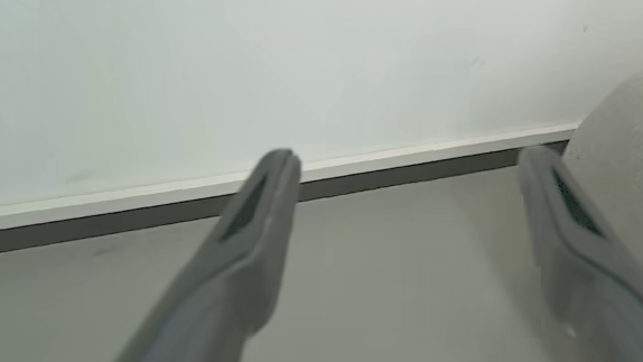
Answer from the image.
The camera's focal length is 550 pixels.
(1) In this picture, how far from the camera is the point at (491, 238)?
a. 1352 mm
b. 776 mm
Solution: b.
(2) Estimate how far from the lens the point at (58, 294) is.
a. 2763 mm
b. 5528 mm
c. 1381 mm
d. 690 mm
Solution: d.
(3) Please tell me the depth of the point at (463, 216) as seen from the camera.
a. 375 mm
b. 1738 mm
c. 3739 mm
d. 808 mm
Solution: d.
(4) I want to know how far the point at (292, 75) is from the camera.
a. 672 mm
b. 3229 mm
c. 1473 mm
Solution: a.
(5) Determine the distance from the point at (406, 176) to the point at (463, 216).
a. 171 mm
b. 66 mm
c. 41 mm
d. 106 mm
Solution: d.
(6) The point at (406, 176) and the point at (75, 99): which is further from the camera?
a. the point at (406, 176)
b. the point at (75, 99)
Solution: a.
